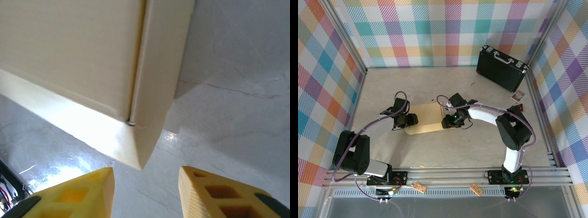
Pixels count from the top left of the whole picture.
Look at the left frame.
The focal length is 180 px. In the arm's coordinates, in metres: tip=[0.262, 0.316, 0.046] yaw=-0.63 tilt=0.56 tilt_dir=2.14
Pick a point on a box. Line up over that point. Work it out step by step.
Box: at (149, 114)
Going straight down, the gripper lands at: (170, 149)
Offset right in the image ≈ 0.003 m
Offset up in the image ≈ 0.035 m
Image right, in the arm's axes = (cos(yaw), sin(yaw)) = (cos(-0.63), sin(-0.63)) = (0.808, -0.589)
Image up, in the arm's axes = (-sin(yaw), cos(yaw)) = (0.589, 0.808)
Move = offset right × image right + offset up × image up = 0.003 × (0.808, -0.589) + 0.035 × (0.589, 0.808) = (0.023, 0.027) m
New position = tip + move = (0.262, 0.316) + (0.023, 0.027) = (0.285, 0.343) m
Distance to move = √(0.023² + 0.027²) = 0.035 m
Lined up to begin with (within 0.02 m)? 0.035 ≥ 0.02, so no
